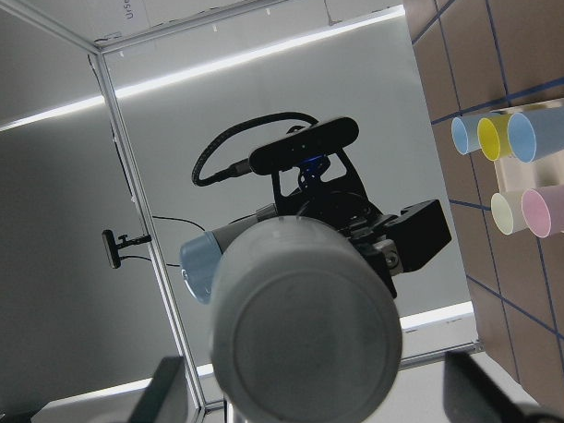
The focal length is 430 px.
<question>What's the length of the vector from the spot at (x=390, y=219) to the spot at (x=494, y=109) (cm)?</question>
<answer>The distance is about 73.6 cm.</answer>
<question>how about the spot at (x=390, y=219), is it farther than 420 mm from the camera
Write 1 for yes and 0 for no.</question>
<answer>0</answer>
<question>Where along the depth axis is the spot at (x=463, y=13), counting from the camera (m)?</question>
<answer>Roughly 0.890 m.</answer>
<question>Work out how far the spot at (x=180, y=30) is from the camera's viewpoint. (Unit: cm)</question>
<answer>The camera is 128.9 cm from the spot at (x=180, y=30).</answer>
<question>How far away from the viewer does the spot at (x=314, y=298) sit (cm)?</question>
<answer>Close to 16.4 cm.</answer>
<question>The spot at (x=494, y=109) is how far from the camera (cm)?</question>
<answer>Roughly 87.5 cm.</answer>
